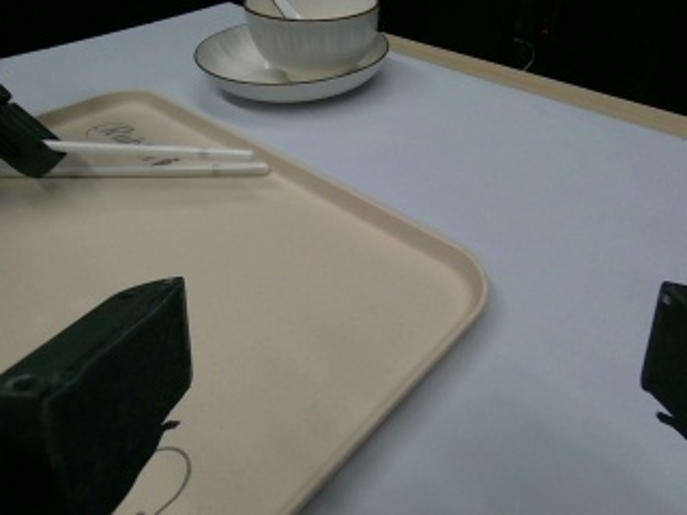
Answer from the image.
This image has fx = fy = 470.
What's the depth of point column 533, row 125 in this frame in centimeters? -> 36.4 centimeters
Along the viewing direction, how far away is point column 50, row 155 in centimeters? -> 30.1 centimeters
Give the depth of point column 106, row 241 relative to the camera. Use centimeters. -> 28.4 centimeters
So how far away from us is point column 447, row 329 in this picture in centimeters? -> 22.2 centimeters
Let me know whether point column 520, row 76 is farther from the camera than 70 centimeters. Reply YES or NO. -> NO
